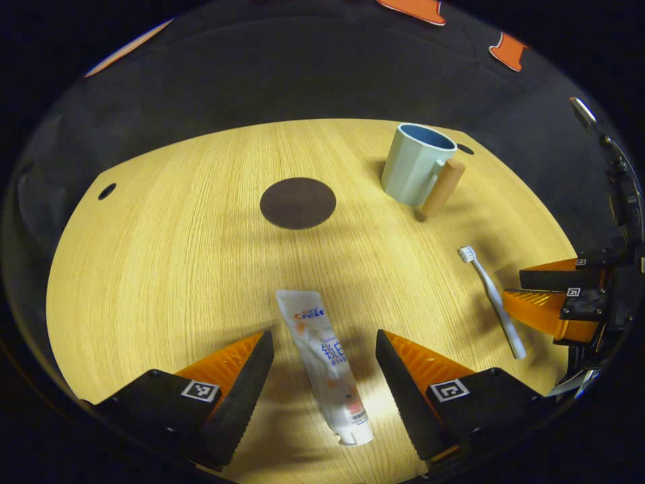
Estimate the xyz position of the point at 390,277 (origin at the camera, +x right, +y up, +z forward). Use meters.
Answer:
(0.058, -0.035, 0.176)

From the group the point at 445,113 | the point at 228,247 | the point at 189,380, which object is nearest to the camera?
the point at 189,380

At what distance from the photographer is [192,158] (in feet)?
0.917

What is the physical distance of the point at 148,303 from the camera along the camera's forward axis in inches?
5.74

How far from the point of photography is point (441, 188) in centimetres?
16.8

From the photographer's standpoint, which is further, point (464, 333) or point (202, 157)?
point (202, 157)

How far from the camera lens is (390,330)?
14.9cm

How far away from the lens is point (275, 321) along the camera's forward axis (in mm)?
150

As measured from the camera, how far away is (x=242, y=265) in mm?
176

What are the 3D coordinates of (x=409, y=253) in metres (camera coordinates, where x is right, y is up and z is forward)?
(0.082, -0.012, 0.191)

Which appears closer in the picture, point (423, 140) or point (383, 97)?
point (423, 140)

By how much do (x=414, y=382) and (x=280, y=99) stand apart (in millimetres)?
438

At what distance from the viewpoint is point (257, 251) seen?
0.186 meters

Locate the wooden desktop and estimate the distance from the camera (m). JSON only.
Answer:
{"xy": [175, 269], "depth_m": 0.169}

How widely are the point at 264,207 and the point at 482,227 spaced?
10.36 inches

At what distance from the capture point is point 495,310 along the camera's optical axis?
0.511ft

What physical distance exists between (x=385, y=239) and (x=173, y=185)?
0.288m

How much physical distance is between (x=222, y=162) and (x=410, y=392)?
0.348 metres

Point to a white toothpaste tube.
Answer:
(323, 363)
